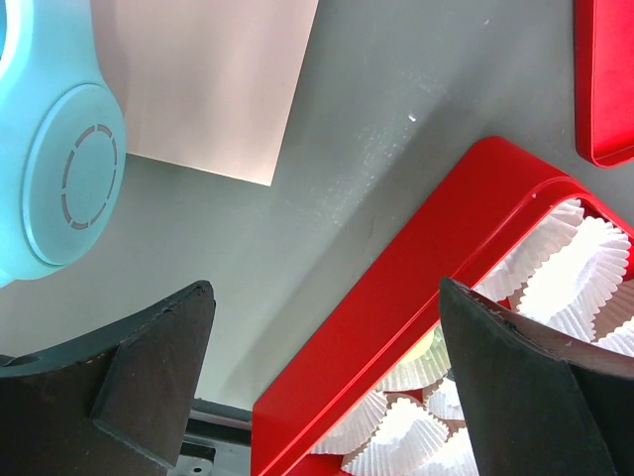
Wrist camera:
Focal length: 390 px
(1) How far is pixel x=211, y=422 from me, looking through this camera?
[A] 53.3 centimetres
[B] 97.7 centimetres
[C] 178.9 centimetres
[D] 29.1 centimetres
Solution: [D] 29.1 centimetres
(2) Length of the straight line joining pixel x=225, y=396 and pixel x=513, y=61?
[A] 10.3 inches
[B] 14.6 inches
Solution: [A] 10.3 inches
